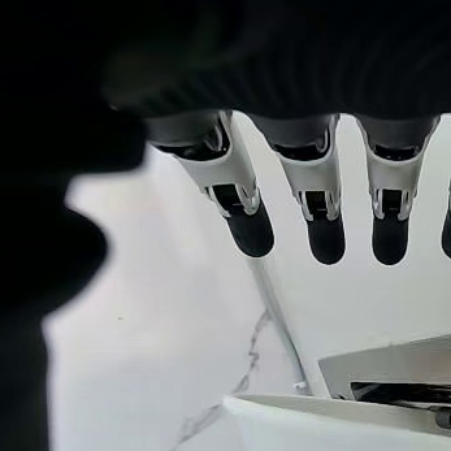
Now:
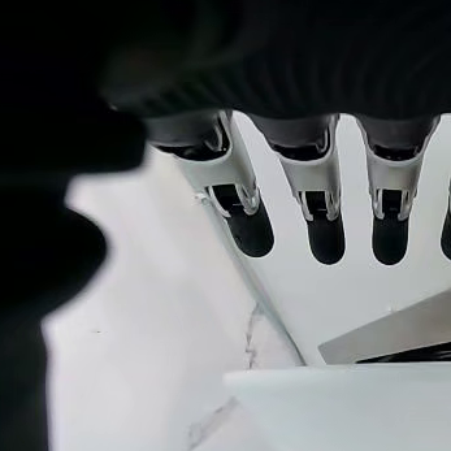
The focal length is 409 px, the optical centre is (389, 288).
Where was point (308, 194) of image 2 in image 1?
on the gripper
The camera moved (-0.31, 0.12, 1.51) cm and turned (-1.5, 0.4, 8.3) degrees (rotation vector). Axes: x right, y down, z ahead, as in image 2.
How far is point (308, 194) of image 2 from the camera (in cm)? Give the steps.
Match in image 1: it moves with the camera, so can't triangulate
Depth ≈ 15.4 cm
